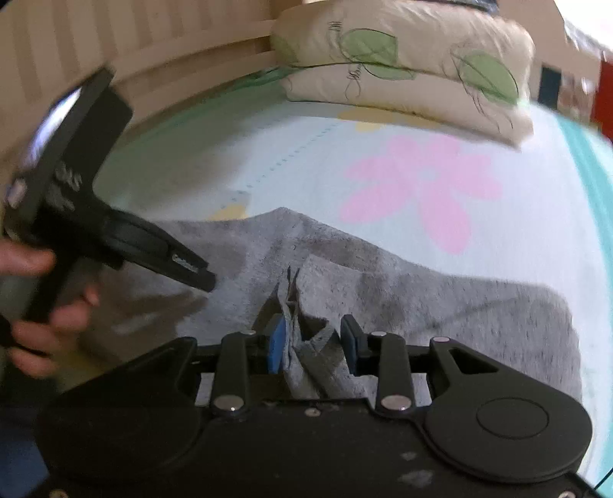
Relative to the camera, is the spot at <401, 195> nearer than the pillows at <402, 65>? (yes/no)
Yes

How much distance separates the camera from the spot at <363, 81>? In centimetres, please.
59.0 cm

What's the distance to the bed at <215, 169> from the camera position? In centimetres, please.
48.4 cm

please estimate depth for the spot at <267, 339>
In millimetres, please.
97 mm

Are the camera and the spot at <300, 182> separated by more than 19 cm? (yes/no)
Yes

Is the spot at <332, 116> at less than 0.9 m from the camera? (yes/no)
Yes

